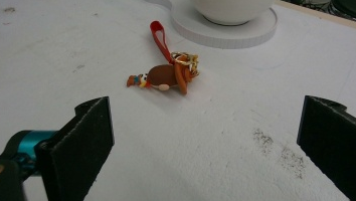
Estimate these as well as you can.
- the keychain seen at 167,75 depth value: 22.7 cm
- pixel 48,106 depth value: 22.5 cm
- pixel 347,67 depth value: 26.8 cm
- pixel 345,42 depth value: 30.7 cm
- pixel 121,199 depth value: 16.0 cm
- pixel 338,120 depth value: 7.6 cm
